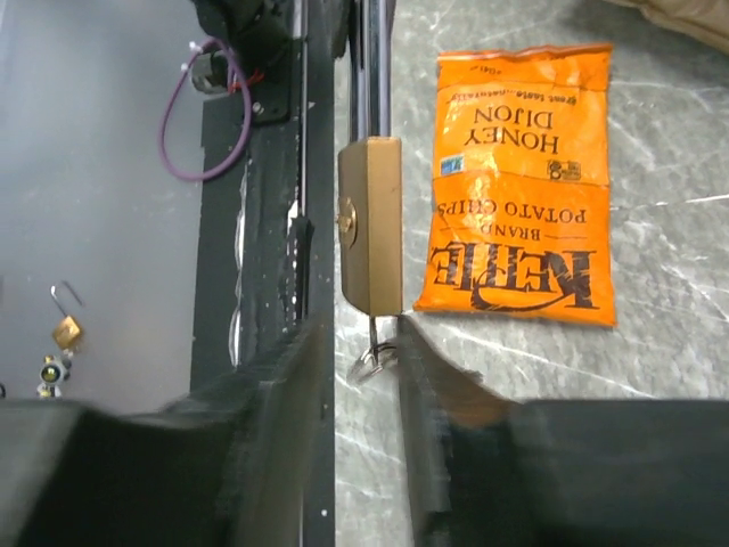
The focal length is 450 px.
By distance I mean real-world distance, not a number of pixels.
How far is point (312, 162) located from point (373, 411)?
0.902 ft

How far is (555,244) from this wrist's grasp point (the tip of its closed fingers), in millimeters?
297

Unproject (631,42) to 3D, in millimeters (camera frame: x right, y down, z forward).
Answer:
(261, -231, 448)

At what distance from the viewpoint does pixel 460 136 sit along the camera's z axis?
16.76 inches

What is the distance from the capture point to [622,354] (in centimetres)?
37.8

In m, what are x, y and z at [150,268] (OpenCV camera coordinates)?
(-0.253, -0.003, 0.509)

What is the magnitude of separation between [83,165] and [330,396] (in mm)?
446

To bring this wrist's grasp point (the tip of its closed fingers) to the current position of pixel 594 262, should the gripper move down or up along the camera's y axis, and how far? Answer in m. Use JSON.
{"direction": "up", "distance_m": 0.026}

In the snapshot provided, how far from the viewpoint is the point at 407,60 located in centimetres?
50.5

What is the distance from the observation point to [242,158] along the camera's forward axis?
1.697 ft

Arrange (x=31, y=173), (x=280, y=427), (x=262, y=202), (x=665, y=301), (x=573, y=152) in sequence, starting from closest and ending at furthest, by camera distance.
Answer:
(x=280, y=427)
(x=665, y=301)
(x=573, y=152)
(x=262, y=202)
(x=31, y=173)

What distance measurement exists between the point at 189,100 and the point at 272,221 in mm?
214

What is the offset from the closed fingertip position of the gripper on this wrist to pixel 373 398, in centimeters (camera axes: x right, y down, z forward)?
(0.5, 10.0, 26.7)

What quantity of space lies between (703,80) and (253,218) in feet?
1.536

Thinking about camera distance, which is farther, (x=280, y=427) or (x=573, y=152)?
(x=573, y=152)

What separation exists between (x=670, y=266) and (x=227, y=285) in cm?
42.6

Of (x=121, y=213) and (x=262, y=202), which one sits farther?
(x=121, y=213)

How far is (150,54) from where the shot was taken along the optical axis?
59.9cm

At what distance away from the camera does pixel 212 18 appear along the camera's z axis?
0.458 metres

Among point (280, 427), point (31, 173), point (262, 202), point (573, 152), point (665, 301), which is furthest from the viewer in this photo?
point (31, 173)

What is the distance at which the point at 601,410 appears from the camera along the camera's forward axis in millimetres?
34

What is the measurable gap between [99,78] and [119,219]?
0.744 ft

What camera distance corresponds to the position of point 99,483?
0.126 feet

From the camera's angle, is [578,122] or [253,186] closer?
[578,122]

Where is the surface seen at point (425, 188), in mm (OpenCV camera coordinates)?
(54, -85, 460)

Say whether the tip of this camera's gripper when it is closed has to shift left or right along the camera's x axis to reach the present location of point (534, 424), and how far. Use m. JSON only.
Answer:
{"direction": "right", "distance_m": 0.017}

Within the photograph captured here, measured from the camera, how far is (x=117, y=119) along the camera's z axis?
58.2 cm
